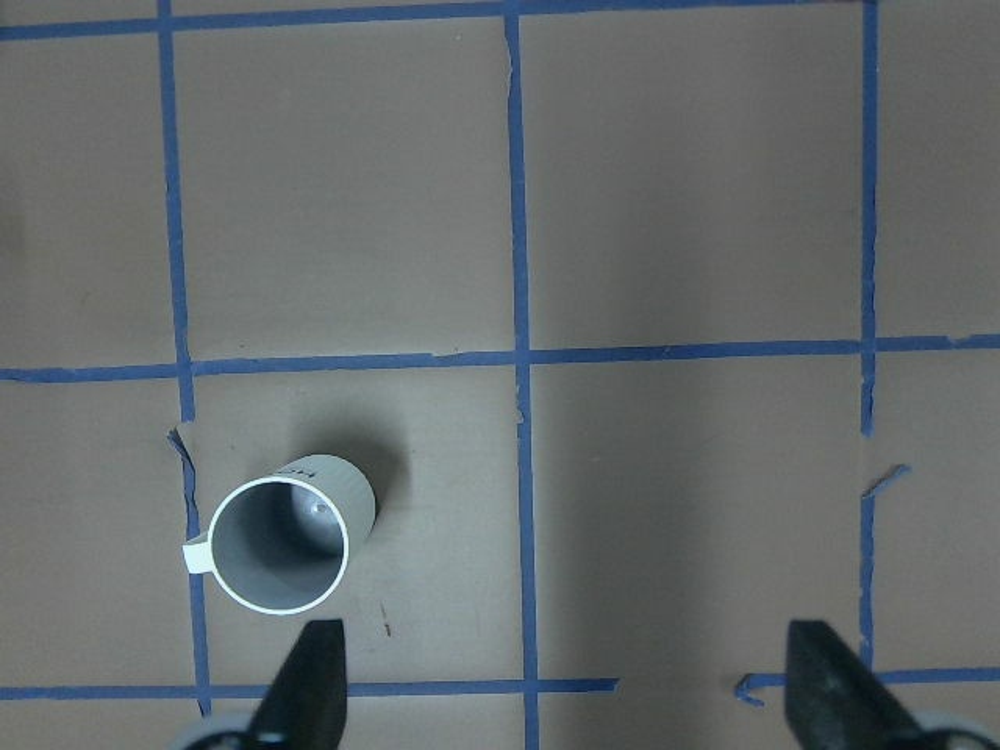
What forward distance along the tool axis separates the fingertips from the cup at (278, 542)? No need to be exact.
About 0.33 meters

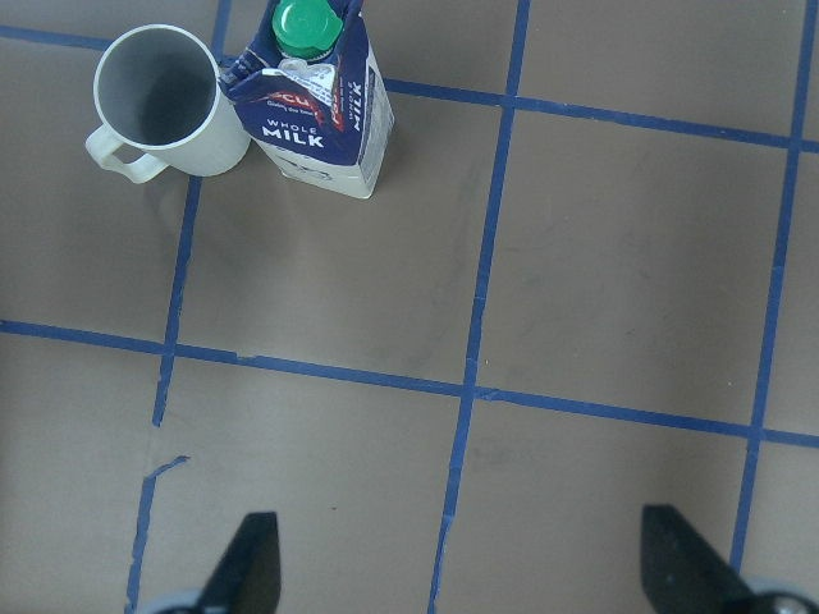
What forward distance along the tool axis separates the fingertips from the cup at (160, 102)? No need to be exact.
About 0.32 meters

